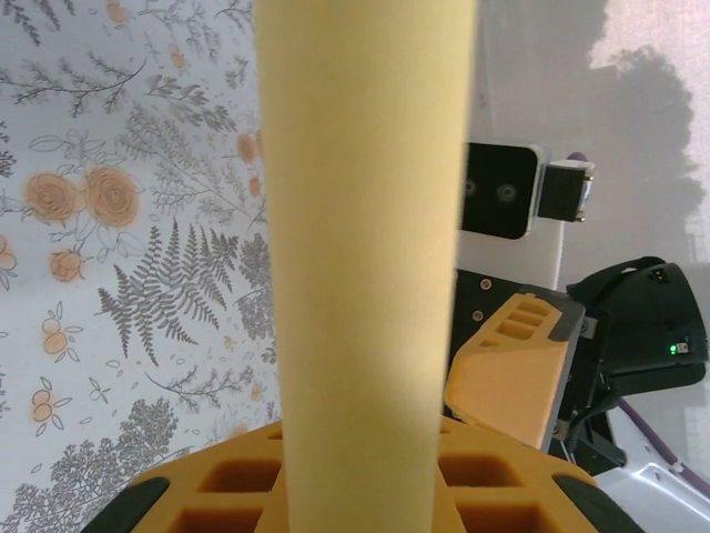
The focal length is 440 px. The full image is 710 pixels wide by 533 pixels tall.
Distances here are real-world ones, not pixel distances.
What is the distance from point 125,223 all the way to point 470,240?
8.96 inches

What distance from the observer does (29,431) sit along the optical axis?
0.23 m

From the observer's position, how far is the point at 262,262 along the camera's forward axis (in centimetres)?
45.0

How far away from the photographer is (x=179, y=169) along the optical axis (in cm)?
34.6

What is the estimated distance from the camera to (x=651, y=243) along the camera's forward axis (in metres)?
0.66

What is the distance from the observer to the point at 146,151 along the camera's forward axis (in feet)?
1.04

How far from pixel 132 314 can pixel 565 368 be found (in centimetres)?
26.7

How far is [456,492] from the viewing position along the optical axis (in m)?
0.06

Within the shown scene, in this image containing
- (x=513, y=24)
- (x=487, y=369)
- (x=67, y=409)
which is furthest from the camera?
(x=513, y=24)

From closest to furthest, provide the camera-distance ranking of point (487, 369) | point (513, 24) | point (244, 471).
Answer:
1. point (244, 471)
2. point (487, 369)
3. point (513, 24)

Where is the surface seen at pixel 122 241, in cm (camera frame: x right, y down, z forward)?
(-15.2, -1.7, 29.1)

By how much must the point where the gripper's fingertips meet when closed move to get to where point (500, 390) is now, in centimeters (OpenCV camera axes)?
(4.1, 0.1, 3.1)

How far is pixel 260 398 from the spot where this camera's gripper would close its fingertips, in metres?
0.36

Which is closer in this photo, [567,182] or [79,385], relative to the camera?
[567,182]

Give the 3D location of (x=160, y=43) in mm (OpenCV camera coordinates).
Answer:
(-148, -173, 337)

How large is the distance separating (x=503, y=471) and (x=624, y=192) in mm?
728

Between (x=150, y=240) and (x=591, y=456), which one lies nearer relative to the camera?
(x=591, y=456)

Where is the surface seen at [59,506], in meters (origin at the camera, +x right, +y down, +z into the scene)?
(-0.160, 0.132, 0.239)

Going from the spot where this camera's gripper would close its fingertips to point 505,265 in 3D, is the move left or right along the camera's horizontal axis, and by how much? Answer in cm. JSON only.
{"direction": "right", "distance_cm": 7.0}

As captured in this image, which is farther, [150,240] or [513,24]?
[513,24]

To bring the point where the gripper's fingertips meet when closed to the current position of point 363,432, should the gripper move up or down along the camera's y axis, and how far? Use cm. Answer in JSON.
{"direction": "up", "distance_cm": 1.7}

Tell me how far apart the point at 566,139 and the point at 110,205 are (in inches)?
25.67

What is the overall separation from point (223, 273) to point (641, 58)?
665 mm

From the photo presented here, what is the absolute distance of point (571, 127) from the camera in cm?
67.3

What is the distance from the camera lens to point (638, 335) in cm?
23.1

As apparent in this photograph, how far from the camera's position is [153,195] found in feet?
1.05

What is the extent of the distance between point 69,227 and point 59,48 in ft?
0.35
